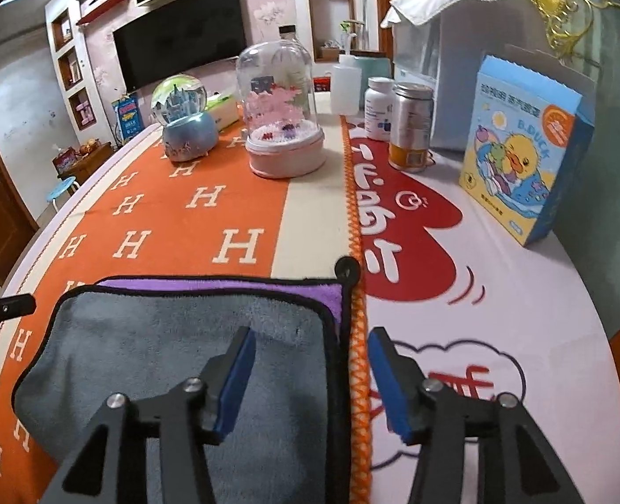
less depth (the point at <520, 282> vs the point at <425, 383>): the point at <425, 383>
less depth (the point at <223, 53> vs the point at <388, 166>): the point at <388, 166>
less depth (the point at <511, 330> vs the point at <270, 459>): the point at <270, 459>
the point at <333, 54> distance from viewpoint: 147.3 centimeters
